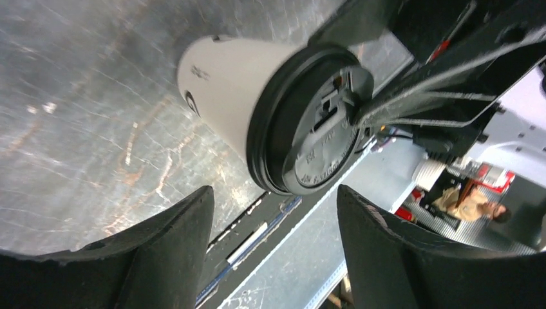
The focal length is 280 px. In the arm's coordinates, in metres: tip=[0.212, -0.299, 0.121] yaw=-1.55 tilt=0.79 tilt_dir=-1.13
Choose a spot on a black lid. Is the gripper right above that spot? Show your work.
Black lid: pixel (302, 138)
Where the gripper would land: (273, 189)
Offset right in the image: about 0.012 m
Offset up in the image: about 0.031 m
Image right, in the arm's axes = (cos(yaw), sin(yaw)) = (cos(-1.55), sin(-1.55)) = (0.021, -1.000)
Image up, in the arm's axes = (-sin(yaw), cos(yaw)) = (1.000, 0.021)
Move = offset right * image right + offset up * image up = 0.012 * (0.021, -1.000) + 0.031 * (1.000, 0.021) = (0.031, -0.011) m
Target = tip + move = (0.212, -0.299) + (0.031, -0.011) = (0.243, -0.310) m
Length of the move = sqrt(0.031^2 + (-0.011)^2) = 0.033 m
Lined up (within 0.02 m)? 0.033 >= 0.02, so no
